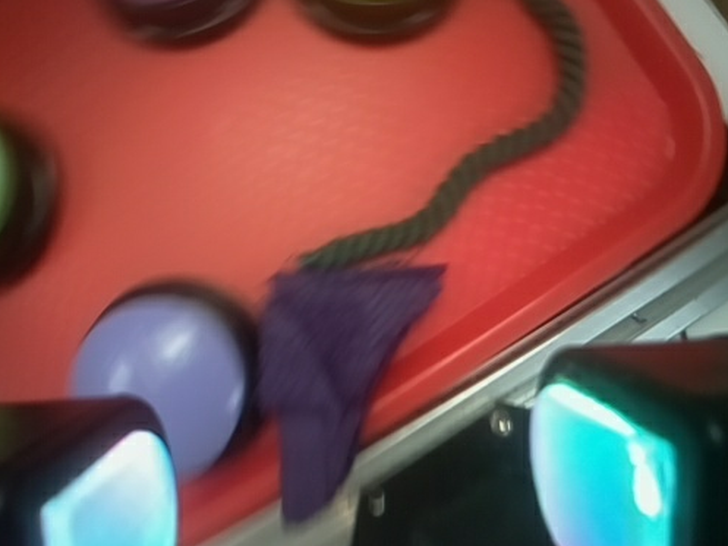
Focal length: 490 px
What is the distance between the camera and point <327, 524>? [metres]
0.208 metres
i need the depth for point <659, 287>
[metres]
0.211 metres
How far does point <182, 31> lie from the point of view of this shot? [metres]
0.215 metres
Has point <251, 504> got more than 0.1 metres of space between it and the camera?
yes
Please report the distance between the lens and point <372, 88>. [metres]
0.224 metres
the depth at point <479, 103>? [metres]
0.225 metres
